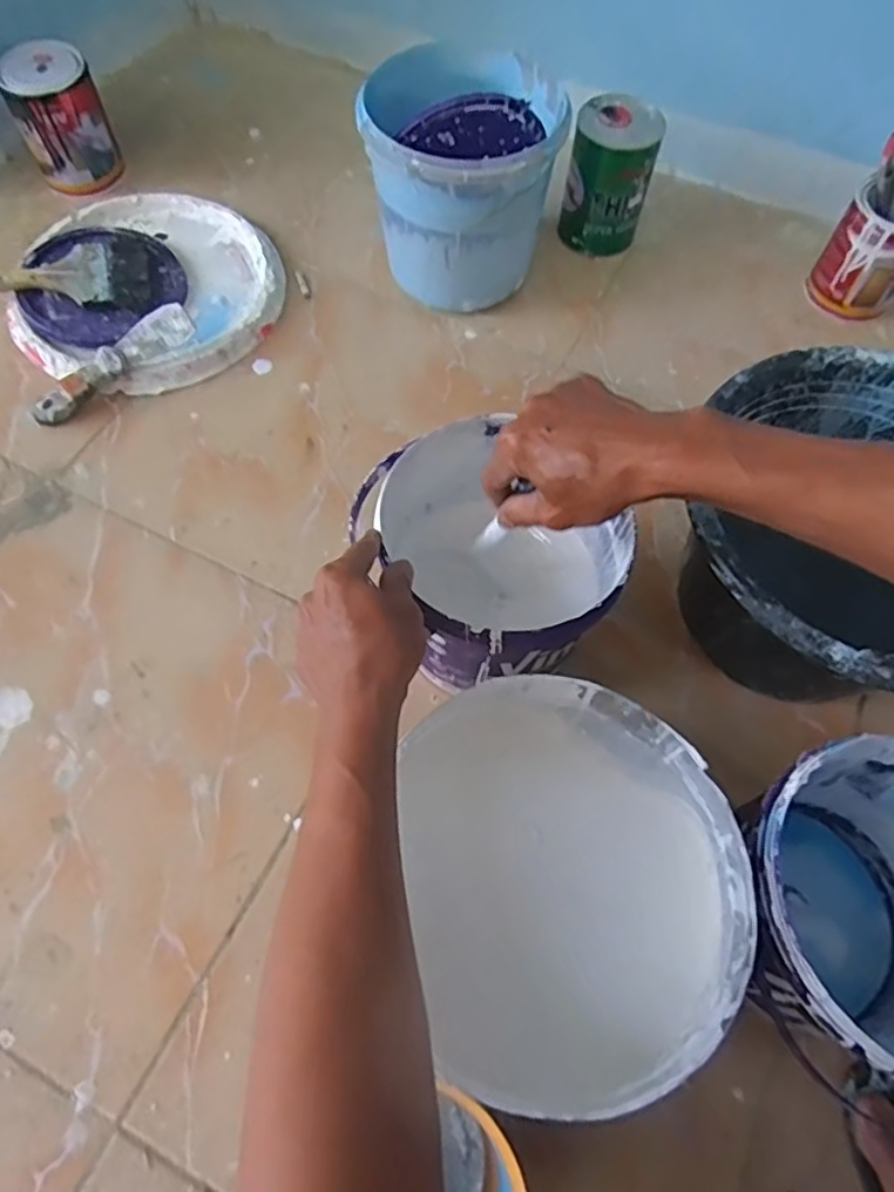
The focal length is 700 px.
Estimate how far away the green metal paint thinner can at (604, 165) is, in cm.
84.7
